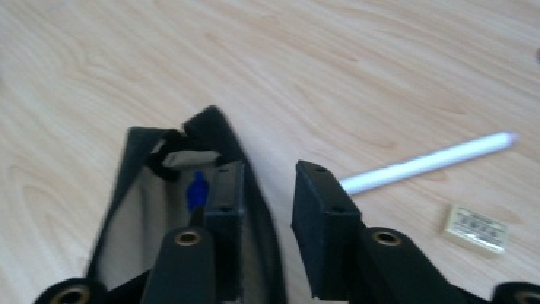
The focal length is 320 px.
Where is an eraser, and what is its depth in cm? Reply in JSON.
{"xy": [477, 231], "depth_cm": 19.8}
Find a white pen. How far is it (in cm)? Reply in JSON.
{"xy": [496, 142], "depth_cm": 22.7}
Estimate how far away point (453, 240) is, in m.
0.21
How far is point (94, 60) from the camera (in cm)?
32.9
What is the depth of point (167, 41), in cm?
33.0
